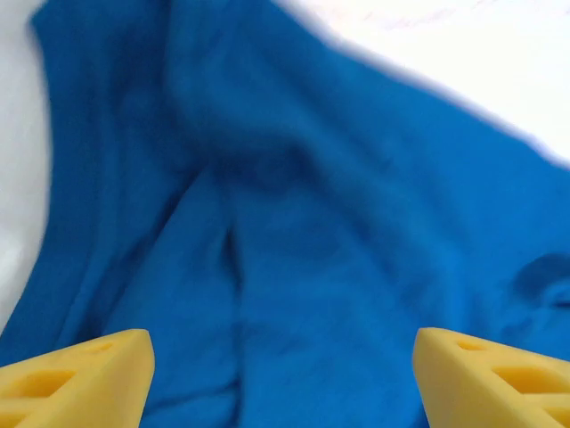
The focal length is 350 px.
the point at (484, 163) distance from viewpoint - 205 mm.
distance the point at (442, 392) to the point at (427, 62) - 170 mm.
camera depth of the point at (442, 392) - 79 mm.
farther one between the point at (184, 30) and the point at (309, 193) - The point at (309, 193).
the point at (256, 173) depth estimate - 153 mm.
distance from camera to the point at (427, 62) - 188 mm.
